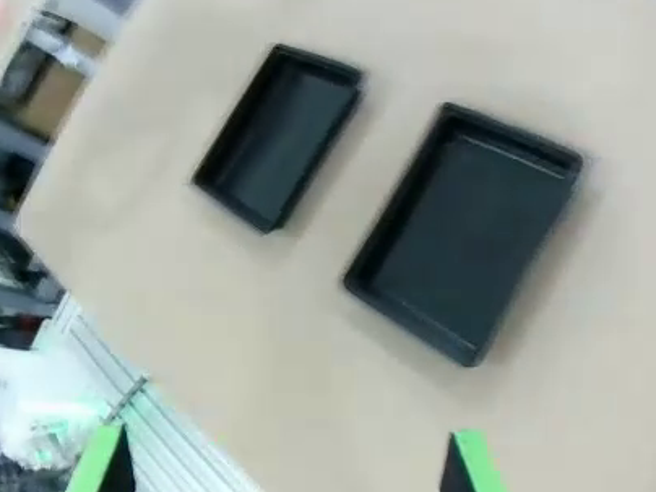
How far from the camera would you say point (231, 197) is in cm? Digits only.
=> 62.2
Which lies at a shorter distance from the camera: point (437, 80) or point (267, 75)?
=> point (437, 80)
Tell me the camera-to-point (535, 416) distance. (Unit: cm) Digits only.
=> 41.0
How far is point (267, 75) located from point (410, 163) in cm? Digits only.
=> 22.2
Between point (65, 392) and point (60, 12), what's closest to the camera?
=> point (65, 392)
